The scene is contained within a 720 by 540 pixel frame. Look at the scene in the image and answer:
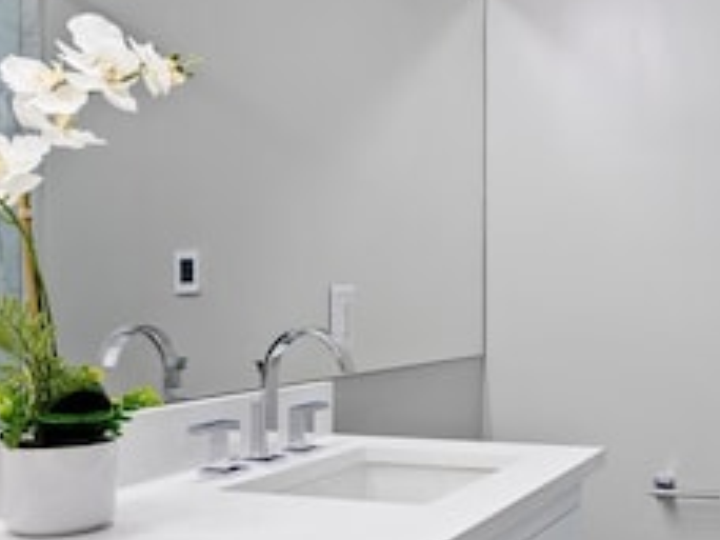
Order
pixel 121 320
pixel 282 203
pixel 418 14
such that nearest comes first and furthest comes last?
pixel 121 320
pixel 282 203
pixel 418 14

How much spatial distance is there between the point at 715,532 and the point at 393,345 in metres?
0.91

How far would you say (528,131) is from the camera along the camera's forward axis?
2644mm

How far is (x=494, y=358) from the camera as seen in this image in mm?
2670

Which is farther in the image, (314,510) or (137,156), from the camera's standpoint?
(137,156)

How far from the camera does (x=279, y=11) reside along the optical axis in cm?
198

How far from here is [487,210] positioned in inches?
106

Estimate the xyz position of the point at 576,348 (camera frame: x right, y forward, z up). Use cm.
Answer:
(55, 256, -20)

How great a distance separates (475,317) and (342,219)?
633mm

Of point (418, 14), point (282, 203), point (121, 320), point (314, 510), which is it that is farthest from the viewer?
point (418, 14)

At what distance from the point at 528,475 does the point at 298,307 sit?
637 mm

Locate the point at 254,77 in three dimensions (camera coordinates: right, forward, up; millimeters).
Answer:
(-175, 1888, 336)

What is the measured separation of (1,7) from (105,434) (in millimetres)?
533

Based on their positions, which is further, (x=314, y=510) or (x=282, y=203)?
(x=282, y=203)

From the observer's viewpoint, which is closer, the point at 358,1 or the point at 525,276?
the point at 358,1

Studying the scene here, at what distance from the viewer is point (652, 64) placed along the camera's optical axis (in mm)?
2480

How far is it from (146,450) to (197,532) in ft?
1.21

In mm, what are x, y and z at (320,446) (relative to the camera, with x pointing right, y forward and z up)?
(-62, 1822, -311)

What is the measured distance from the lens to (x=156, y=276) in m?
1.61

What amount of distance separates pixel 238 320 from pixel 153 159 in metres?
0.33

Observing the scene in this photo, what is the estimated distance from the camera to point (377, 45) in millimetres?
2316

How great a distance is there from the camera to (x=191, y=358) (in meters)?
1.67

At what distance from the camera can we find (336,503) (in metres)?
1.34
